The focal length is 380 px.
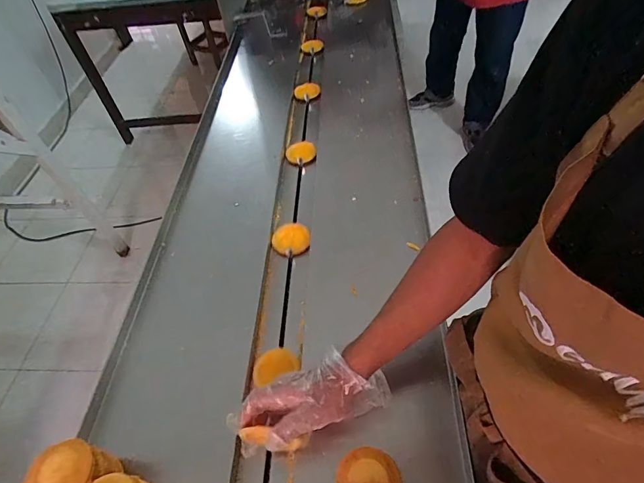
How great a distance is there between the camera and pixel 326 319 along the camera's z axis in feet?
2.018

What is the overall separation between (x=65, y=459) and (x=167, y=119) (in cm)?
199.3

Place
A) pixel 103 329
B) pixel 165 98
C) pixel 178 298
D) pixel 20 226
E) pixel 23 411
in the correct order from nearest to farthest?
pixel 178 298 → pixel 23 411 → pixel 103 329 → pixel 20 226 → pixel 165 98

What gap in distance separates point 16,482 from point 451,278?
1.498 meters

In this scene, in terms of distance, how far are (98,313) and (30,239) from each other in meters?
0.549

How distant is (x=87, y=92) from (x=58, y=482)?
2284 millimetres

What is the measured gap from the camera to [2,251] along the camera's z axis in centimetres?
173.6

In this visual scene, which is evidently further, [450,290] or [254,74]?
[254,74]

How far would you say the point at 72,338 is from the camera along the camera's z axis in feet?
5.025

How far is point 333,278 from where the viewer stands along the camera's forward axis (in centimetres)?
66.8

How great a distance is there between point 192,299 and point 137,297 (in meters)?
0.087

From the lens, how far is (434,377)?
24.16 inches

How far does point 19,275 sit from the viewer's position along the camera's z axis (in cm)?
169.6

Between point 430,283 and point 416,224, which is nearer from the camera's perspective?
point 430,283

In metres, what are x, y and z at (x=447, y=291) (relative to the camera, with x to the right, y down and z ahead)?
(0.146, 0.058, 0.440)

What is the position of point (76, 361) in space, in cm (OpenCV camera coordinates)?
(-96.1, 47.1, 149.7)

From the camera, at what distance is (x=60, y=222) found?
182.8cm

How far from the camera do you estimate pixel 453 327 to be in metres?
0.498

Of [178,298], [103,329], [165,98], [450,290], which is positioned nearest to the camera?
[450,290]

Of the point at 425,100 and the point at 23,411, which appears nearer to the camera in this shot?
the point at 23,411

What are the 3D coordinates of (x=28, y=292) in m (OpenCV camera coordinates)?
(-1.237, 0.216, 1.618)

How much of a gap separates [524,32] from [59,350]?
2.488 metres

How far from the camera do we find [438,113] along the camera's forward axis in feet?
7.595
